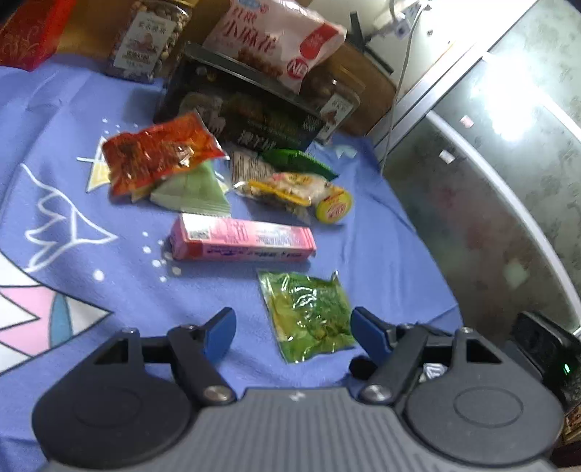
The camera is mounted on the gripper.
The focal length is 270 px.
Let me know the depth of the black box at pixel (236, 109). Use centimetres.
Around 26.3 centimetres

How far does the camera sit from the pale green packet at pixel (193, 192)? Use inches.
Around 7.3 inches

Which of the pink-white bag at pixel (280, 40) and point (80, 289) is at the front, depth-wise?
Point (80, 289)

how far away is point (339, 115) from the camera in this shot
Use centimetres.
Around 49.2 centimetres

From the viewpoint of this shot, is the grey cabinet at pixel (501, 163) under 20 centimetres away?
No

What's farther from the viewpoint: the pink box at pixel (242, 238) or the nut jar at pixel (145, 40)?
The nut jar

